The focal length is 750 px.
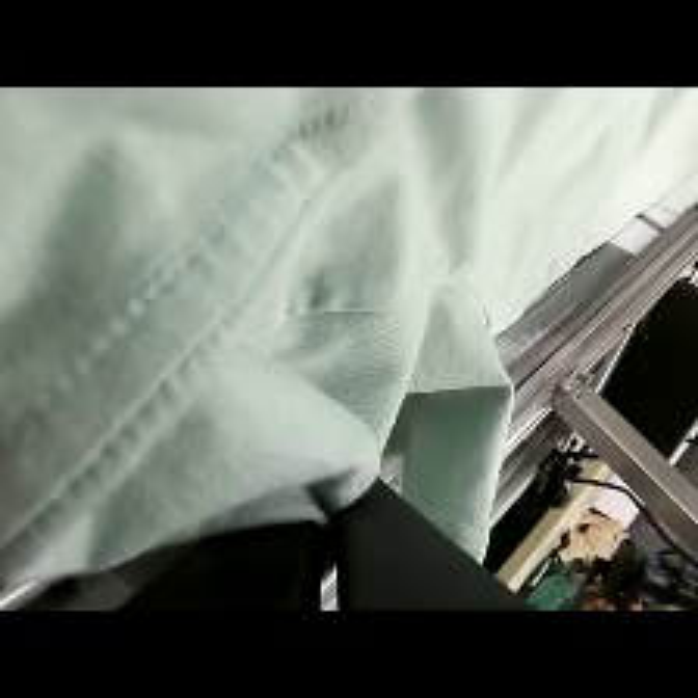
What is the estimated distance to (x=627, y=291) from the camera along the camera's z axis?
1.784 feet

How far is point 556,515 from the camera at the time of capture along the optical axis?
73.9 cm

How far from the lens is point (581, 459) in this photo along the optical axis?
64.3 centimetres

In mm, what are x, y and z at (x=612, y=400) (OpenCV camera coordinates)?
(232, 32, 604)

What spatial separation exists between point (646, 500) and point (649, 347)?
19.3 cm

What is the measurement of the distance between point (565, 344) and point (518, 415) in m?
0.078

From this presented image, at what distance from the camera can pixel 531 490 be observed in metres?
0.627

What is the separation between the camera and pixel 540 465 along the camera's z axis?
591 millimetres

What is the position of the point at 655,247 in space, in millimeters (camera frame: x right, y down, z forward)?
(260, -90, 589)

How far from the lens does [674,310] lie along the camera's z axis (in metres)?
0.567

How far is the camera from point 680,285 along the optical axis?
23.06 inches

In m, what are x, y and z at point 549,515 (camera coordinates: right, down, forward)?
(0.221, 0.152, 0.736)

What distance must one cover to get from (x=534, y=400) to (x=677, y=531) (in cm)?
10.5

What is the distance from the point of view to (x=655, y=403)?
0.578 metres

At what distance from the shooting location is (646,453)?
43.3 centimetres
